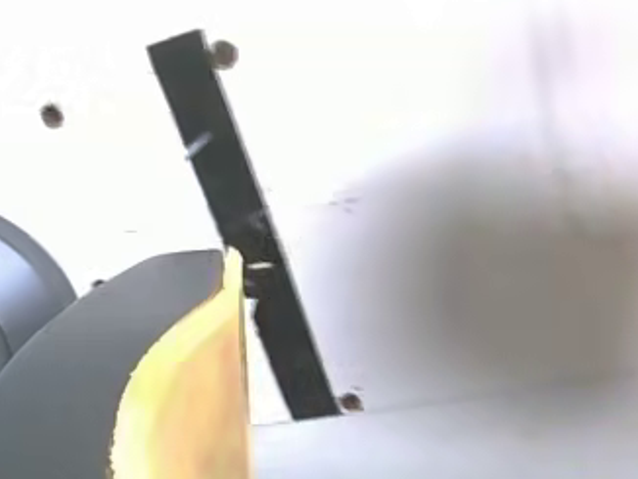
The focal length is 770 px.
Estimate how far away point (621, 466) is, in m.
0.283
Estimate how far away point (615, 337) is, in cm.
25.7
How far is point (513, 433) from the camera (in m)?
0.286
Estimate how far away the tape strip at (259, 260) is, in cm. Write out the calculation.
Physical size ≈ 14.9 cm
Edge pixels: (173, 38), (320, 415)
Apparent size = √((320 − 173)² + (415 − 38)²) = 405 px
Distance = focal length × physical size ÷ apparent size = 770 × 14.9 ÷ 405 = 28.3 cm
